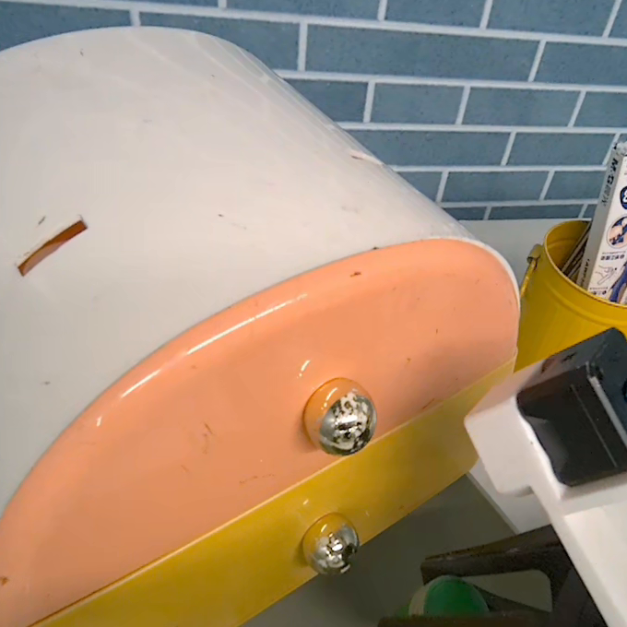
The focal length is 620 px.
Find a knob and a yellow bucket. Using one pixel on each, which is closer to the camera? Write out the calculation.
Knob: pixel (337, 412), depth ~ 19.5 cm
Yellow bucket: pixel (564, 313), depth ~ 45.1 cm
Depths: 19.5 < 45.1
Closer: knob
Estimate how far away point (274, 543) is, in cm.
23.7
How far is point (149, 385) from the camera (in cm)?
16.1
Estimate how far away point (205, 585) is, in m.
0.226
